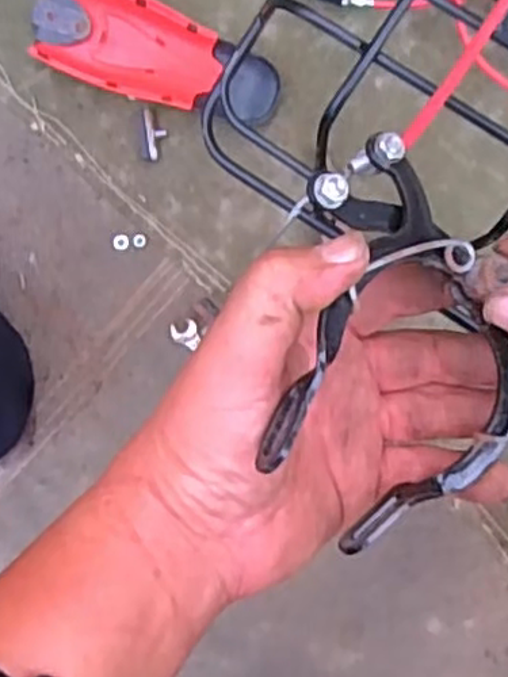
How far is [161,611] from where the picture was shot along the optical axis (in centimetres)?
27.6

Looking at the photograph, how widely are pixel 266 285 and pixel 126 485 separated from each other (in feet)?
0.271

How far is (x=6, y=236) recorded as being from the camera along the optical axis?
2.262 feet

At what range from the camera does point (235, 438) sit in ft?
0.877

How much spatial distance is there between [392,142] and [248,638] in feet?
1.658

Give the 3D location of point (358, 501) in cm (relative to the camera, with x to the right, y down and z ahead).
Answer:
(3.9, 6.1, 32.8)

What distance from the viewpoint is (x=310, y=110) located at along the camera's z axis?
0.666 m

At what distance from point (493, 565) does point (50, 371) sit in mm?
382

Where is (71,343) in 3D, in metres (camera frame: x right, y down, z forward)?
(-0.152, 0.004, 0.695)

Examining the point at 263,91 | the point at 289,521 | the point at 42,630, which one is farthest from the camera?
the point at 263,91

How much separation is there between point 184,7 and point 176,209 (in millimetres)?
163

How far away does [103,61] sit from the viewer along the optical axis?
668mm

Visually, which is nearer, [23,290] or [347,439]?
[347,439]

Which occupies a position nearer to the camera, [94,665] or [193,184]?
[94,665]

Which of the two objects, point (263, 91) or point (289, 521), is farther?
point (263, 91)

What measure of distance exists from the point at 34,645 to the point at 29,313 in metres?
0.472

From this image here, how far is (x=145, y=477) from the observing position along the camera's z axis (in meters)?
0.280

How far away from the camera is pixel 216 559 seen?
0.287m

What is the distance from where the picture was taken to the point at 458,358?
32.2cm

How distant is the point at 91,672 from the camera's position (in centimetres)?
25.6

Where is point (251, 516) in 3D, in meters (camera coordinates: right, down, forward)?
(-0.001, 0.059, 0.287)

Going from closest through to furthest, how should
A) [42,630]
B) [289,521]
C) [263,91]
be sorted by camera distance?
[42,630]
[289,521]
[263,91]

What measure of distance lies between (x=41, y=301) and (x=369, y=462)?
434mm
